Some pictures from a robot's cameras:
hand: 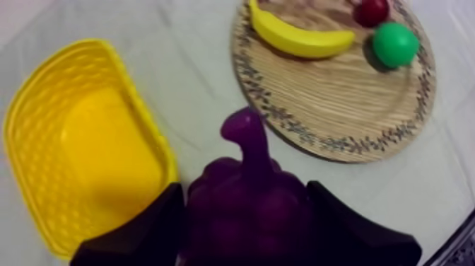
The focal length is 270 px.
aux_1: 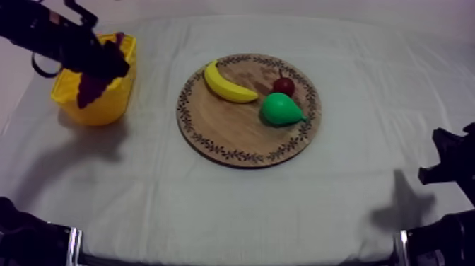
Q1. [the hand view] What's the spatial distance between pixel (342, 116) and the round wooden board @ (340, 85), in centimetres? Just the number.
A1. 4.4

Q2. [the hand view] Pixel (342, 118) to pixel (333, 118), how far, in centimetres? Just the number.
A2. 1.4

